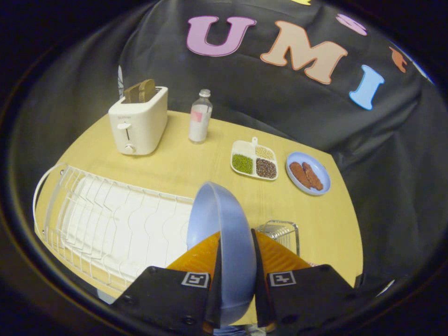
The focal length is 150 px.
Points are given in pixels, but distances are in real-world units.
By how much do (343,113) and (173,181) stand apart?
822 mm

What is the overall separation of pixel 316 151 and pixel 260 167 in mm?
409

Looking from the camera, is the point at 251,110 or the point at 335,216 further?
the point at 251,110

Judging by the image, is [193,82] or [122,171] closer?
[122,171]

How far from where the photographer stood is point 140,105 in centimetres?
30.8

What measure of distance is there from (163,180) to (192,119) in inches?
8.30

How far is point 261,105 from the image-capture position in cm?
68.1

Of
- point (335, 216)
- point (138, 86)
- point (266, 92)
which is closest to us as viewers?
point (138, 86)

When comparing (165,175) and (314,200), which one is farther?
(314,200)

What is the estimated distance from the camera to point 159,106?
374 millimetres

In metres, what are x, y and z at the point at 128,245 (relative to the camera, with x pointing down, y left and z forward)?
(0.178, 0.205, 0.230)

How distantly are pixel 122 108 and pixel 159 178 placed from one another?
0.761 feet

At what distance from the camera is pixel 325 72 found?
0.438 metres

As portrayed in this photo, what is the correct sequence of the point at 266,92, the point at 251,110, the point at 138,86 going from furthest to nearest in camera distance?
the point at 251,110, the point at 266,92, the point at 138,86

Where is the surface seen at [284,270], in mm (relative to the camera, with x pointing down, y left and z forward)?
(71, -35, 67)

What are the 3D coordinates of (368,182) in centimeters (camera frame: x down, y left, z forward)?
(9.1, -89.4, 63.3)

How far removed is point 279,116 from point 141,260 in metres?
0.832

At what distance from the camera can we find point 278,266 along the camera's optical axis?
0.072 metres

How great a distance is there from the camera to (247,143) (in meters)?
0.527

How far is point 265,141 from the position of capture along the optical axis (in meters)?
0.588

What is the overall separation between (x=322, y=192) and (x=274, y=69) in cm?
62.0

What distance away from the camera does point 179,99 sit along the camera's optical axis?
2.367 feet

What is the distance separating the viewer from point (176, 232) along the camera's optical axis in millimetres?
281
